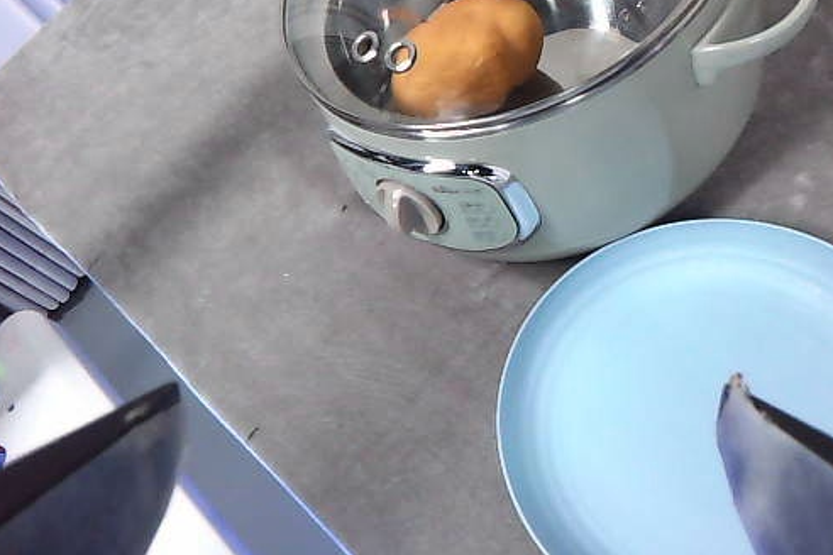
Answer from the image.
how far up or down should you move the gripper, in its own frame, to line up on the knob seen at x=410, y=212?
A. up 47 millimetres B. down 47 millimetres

B

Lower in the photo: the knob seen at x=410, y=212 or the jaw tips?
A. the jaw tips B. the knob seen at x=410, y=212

A

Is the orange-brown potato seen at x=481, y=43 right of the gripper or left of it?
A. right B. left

A

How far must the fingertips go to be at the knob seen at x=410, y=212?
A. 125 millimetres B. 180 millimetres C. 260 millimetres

C

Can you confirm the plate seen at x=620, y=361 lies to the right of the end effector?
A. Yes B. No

A

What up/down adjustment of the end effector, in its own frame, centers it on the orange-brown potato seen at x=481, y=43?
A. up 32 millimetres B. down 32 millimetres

A

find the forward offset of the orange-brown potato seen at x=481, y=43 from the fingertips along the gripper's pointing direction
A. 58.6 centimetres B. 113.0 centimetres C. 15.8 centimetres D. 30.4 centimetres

D

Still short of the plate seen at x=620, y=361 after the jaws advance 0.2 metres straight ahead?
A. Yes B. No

A

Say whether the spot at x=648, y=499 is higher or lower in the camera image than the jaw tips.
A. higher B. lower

B

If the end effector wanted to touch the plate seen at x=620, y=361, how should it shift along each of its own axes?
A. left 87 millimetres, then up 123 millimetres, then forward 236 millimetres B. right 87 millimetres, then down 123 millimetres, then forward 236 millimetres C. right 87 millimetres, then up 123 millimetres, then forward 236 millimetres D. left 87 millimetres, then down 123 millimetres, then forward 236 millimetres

B

